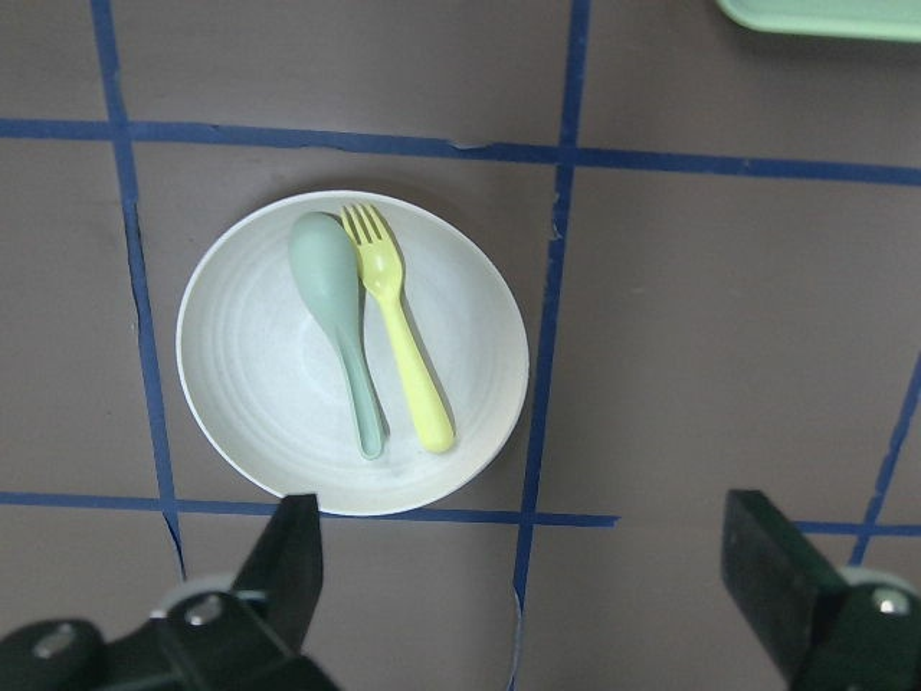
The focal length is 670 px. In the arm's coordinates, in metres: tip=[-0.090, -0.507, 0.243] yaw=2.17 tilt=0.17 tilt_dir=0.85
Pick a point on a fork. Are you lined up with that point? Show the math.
Fork: at (379, 258)
Where the gripper would land: (483, 265)
Offset right in the image ≈ -0.057 m
Offset up in the image ≈ 0.003 m
Image right, in the arm's axes = (cos(yaw), sin(yaw)) = (cos(2.17), sin(2.17)) = (-0.564, 0.826)
Image up, in the arm's axes = (-sin(yaw), cos(yaw)) = (-0.826, -0.564)
Move = offset right × image right + offset up × image up = -0.057 × (-0.564, 0.826) + 0.003 × (-0.826, -0.564) = (0.030, -0.049) m
Target = tip + move = (-0.090, -0.507) + (0.030, -0.049) = (-0.060, -0.556) m
Length of the move = √(0.030² + (-0.049)²) = 0.057 m
Lined up (within 0.02 m)? 0.057 ≥ 0.02, so no
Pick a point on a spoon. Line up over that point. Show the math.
Spoon: at (321, 252)
Where the gripper would land: (483, 265)
Offset right in the image ≈ -0.087 m
Offset up in the image ≈ 0.010 m
Image right, in the arm's axes = (cos(yaw), sin(yaw)) = (cos(2.17), sin(2.17)) = (-0.564, 0.826)
Image up, in the arm's axes = (-sin(yaw), cos(yaw)) = (-0.826, -0.564)
Move = offset right × image right + offset up × image up = -0.087 × (-0.564, 0.826) + 0.010 × (-0.826, -0.564) = (0.041, -0.078) m
Target = tip + move = (-0.090, -0.507) + (0.041, -0.078) = (-0.049, -0.585) m
Length of the move = √(0.041² + (-0.078)²) = 0.088 m
Lined up to begin with (within 0.02 m)? 0.088 ≥ 0.02, so no
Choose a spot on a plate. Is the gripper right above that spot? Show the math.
Plate: at (261, 373)
Where the gripper would land: (483, 265)
Offset right in the image ≈ -0.135 m
Offset up in the image ≈ -0.069 m
Image right, in the arm's axes = (cos(yaw), sin(yaw)) = (cos(2.17), sin(2.17)) = (-0.564, 0.826)
Image up, in the arm's axes = (-sin(yaw), cos(yaw)) = (-0.826, -0.564)
Move = offset right × image right + offset up × image up = -0.135 × (-0.564, 0.826) + (-0.069) × (-0.826, -0.564) = (0.133, -0.073) m
Target = tip + move = (-0.090, -0.507) + (0.133, -0.073) = (0.043, -0.580) m
Length of the move = √(0.133² + (-0.073)²) = 0.152 m
Lined up (within 0.02 m)? 0.152 ≥ 0.02, so no
